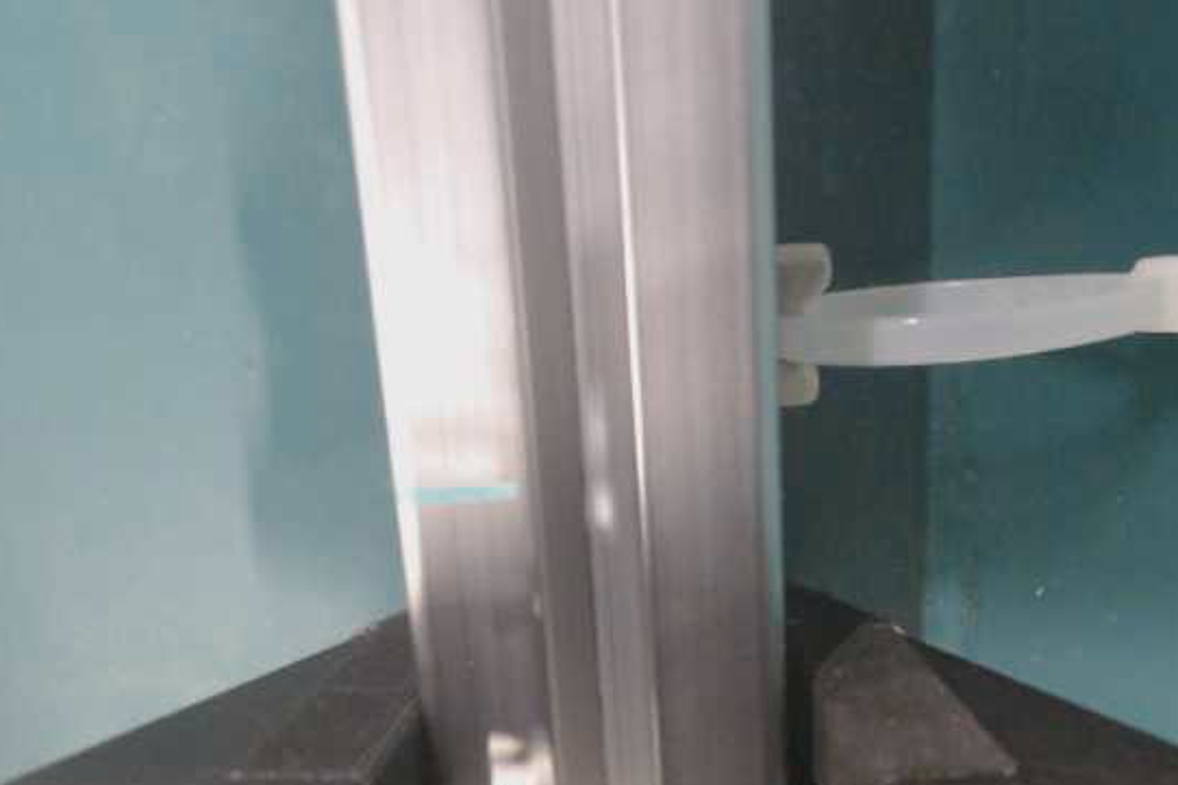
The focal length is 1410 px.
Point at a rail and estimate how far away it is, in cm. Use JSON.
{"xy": [568, 327], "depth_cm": 11.6}
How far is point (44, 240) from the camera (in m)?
0.16
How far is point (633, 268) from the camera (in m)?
0.11
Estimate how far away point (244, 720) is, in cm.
10.3
